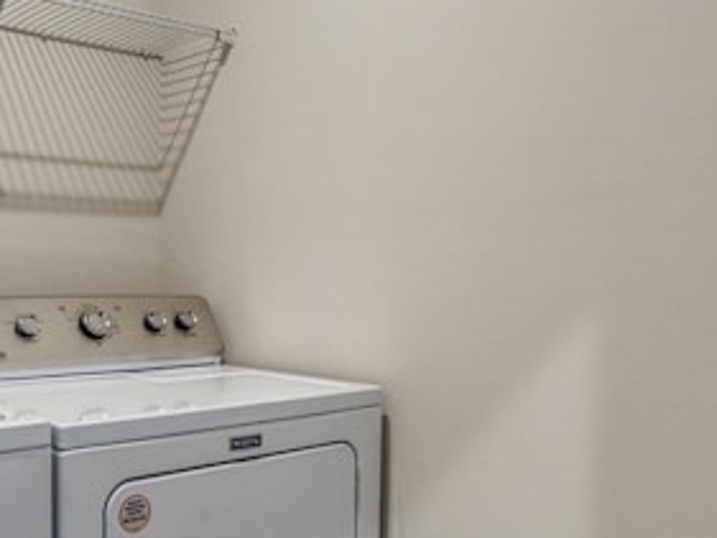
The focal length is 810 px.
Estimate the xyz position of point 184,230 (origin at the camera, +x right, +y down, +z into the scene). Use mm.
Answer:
(-495, -108, 2254)

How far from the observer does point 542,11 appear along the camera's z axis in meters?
1.53

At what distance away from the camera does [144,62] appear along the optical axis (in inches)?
91.3

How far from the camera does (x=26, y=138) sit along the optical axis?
2.05 m

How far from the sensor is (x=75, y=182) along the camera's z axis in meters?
2.15

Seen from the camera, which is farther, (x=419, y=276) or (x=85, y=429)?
(x=419, y=276)

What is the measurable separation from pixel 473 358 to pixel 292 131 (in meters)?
0.72

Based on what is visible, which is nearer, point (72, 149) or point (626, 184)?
point (626, 184)

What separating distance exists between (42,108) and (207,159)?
463mm

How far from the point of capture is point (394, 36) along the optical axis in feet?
5.74

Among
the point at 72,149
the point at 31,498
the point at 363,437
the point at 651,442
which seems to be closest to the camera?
the point at 31,498

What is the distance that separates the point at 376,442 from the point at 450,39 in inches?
32.4

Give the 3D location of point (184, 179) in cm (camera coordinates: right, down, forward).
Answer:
(-49, -25, 226)

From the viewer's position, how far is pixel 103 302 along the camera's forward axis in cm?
188

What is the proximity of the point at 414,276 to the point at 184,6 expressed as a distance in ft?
3.67

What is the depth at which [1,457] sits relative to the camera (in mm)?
1112

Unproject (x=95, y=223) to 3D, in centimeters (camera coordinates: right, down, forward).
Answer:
(-74, -13, 219)

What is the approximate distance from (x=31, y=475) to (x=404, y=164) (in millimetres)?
969

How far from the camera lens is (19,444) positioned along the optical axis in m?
1.13

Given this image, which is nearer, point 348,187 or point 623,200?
point 623,200

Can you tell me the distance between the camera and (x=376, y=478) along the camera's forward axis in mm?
1698

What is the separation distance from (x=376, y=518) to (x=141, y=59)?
145 centimetres

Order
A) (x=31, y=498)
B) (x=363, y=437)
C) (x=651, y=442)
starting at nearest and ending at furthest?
1. (x=31, y=498)
2. (x=651, y=442)
3. (x=363, y=437)
